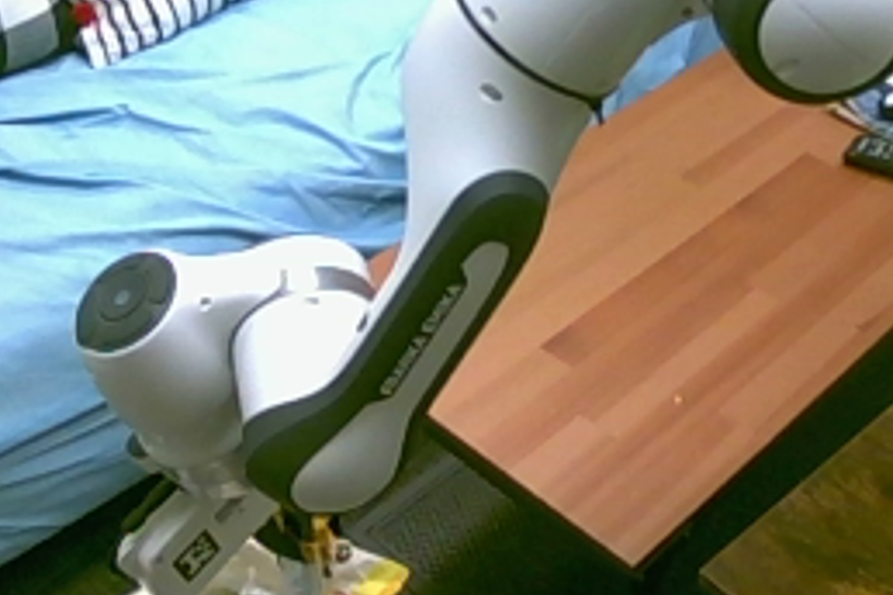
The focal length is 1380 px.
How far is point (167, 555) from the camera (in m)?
0.91
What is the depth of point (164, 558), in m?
0.91
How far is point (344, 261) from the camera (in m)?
0.86
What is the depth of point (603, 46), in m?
0.73
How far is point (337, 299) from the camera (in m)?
0.83
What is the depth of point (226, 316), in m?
0.83
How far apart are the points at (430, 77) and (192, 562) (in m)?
0.41
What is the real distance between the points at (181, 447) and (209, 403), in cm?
4.4
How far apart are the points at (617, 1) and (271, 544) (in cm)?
53.1
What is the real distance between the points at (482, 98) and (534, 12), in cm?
5.5
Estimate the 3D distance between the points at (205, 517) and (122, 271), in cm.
20.9
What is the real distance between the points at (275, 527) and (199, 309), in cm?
26.9
